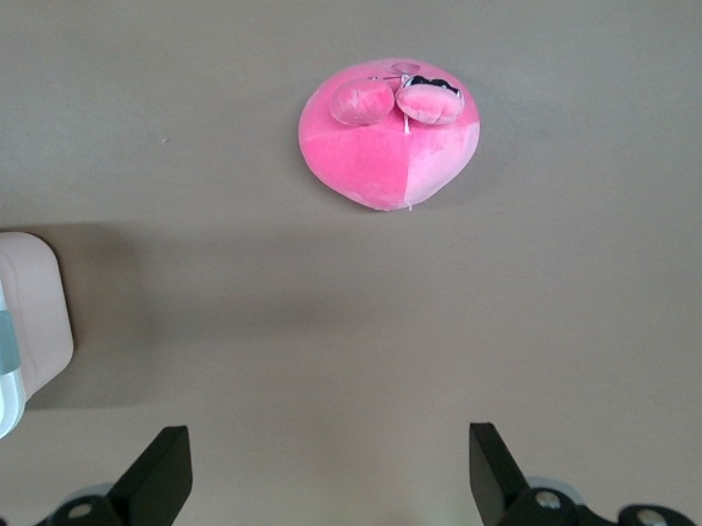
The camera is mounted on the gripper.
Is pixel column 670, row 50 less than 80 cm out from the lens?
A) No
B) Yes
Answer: B)
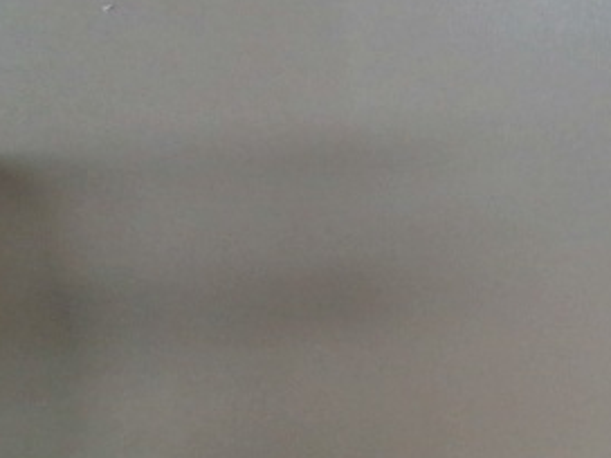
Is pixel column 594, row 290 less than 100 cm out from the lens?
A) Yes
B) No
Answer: A)
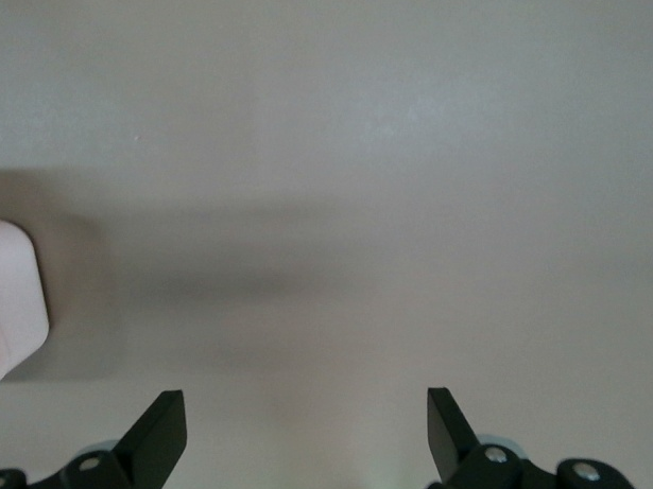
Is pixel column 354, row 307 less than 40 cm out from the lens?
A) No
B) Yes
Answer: A)
